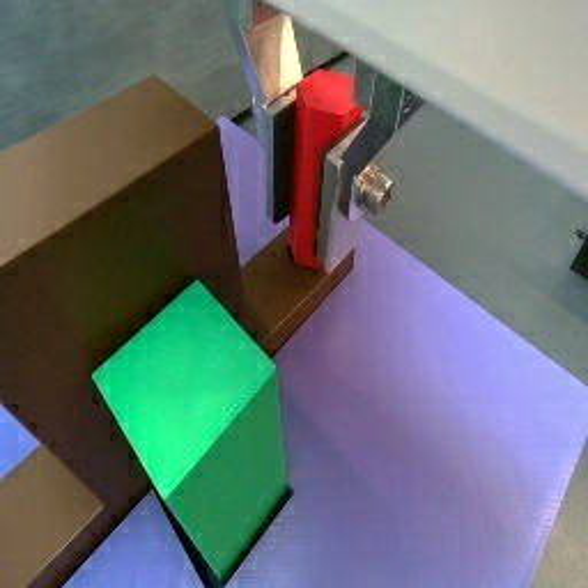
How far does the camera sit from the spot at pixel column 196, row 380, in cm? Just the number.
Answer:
7.9
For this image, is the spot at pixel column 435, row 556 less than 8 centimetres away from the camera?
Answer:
No.
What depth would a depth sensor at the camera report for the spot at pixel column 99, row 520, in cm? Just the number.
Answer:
11.1
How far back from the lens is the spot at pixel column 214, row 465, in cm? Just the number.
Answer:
7.6
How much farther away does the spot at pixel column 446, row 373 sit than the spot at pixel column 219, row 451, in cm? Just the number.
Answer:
6.4
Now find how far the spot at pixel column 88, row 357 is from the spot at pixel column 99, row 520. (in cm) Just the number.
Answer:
5.1
